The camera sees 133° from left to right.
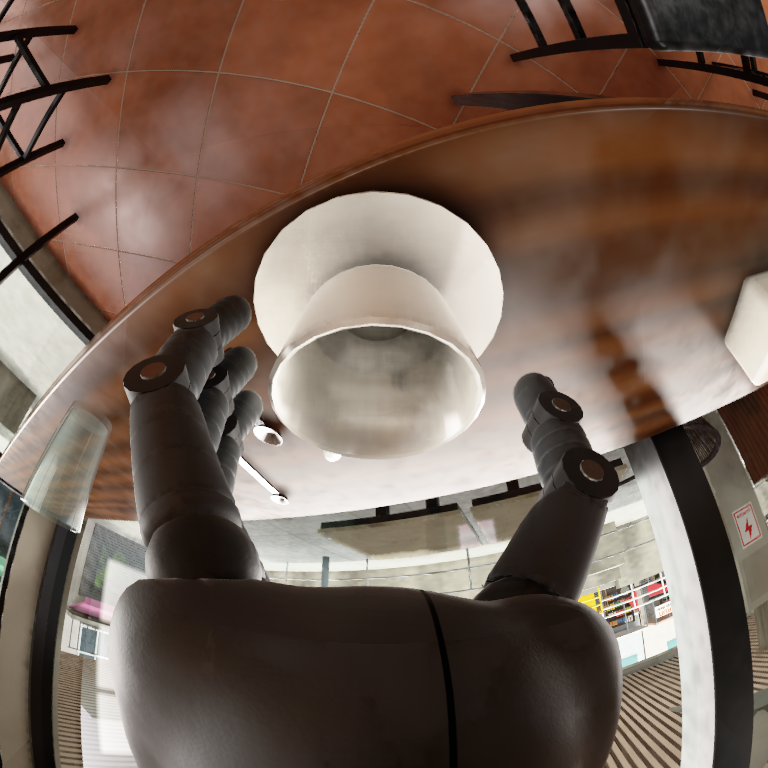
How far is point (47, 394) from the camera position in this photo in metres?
0.244

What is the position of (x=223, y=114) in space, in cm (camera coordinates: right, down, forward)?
(-53.5, -89.8, 75.1)

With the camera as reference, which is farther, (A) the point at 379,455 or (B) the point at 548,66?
(B) the point at 548,66

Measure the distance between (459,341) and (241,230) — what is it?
0.123 metres

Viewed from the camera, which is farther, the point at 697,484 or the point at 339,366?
the point at 697,484

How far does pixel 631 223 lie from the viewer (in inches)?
5.26

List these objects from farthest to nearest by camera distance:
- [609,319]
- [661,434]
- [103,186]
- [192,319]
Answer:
[103,186] → [661,434] → [609,319] → [192,319]

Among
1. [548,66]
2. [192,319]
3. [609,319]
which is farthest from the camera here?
[548,66]

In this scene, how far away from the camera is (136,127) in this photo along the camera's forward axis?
2.300ft

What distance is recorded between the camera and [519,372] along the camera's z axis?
0.736ft

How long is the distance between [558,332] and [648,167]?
0.122 m

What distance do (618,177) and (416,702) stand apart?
0.202m

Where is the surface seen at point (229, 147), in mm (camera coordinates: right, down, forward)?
(-531, -813, 846)

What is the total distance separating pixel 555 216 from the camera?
0.453 ft

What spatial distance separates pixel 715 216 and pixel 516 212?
15.2 centimetres

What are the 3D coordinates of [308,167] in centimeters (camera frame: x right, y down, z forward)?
(-25.6, -73.4, 93.7)

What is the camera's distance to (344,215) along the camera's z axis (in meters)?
0.133

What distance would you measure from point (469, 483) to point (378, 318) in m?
0.313

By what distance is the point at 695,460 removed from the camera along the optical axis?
267 mm

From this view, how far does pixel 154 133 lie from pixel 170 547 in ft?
4.629

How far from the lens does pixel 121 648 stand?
2.1 centimetres

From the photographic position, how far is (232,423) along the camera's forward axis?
12.3 centimetres

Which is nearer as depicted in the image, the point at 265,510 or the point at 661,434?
the point at 661,434
